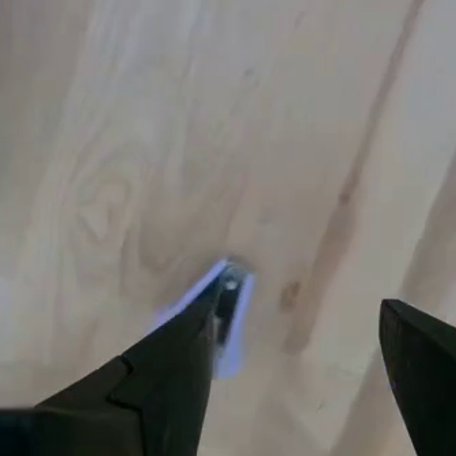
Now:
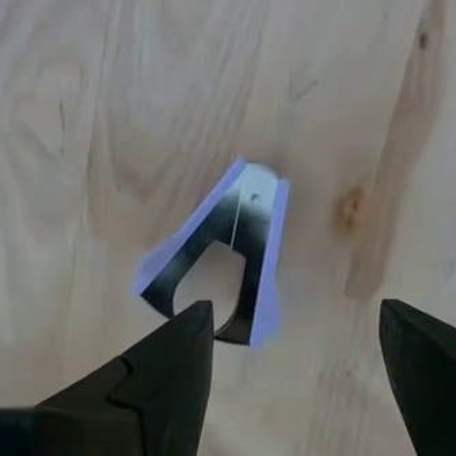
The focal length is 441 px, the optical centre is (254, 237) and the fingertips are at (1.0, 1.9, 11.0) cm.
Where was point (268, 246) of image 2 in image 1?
[236, 314]
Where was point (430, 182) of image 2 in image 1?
[343, 283]
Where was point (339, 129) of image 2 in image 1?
[288, 245]
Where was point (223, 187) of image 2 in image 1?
[210, 276]
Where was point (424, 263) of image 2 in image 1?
[336, 334]
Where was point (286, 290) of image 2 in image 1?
[246, 343]
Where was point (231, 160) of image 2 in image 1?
[217, 258]
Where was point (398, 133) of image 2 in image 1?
[325, 251]
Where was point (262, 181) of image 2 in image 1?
[237, 274]
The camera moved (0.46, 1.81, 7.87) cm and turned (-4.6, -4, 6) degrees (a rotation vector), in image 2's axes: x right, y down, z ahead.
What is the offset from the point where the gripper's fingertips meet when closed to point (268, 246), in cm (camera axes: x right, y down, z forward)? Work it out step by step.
Same point in image 1: (236, 314)
Lens distortion: small
With the camera's turn undone = (236, 314) rotated by (4.6, 4, -6) degrees = (273, 278)
Parallax in y = 278 - 246 = 32 px
Pixels from centre = 278 - 237 = 41 px
Depth = (focal length * move down - pixels from centre * move ahead) / parallax = (441 * 1.81 - 41 * 7.87) / 32 = (798.21 - 322.67) / 32 = 475.54 / 32 = 14.9 cm
Right of the camera = (x - centre x) * depth / focal length = (268 - 254) * 14.9 / 441 = 0.5 cm
Down from the camera = (y - centre y) * depth / focal length = (246 - 237) * 14.9 / 441 = 0.3 cm
From the fingertips = (right, down, depth) - fingertips = (0.5, 0.3, 14.9) - (1.0, 1.9, 11.0) = (-0.5, -1.6, 3.9) cm
Between the fingers? no
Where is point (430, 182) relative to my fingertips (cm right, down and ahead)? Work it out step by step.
Same point in image 1: (343, 283)
Lens distortion: small
With the camera's turn undone = (343, 283) rotated by (4.6, 4, -6) degrees = (378, 237)
Parallax in y = 237 - 182 = 55 px
Pixels from centre = 237 - 237 = 0 px
Depth = (focal length * move down - pixels from centre * move ahead) / parallax = (441 * 1.81 - 0 * 7.87) / 55 = (798.21 - 0) / 55 = 798.21 / 55 = 14.5 cm
Right of the camera = (x - centre x) * depth / focal length = (430 - 254) * 14.5 / 441 = 5.8 cm
Down from the camera = (y - centre y) * depth / focal length = (182 - 237) * 14.5 / 441 = -1.8 cm
From the fingertips = (right, down, depth) - fingertips = (5.8, -1.8, 14.5) - (1.0, 1.9, 11.0) = (4.8, -3.7, 3.5) cm
Between the fingers? no
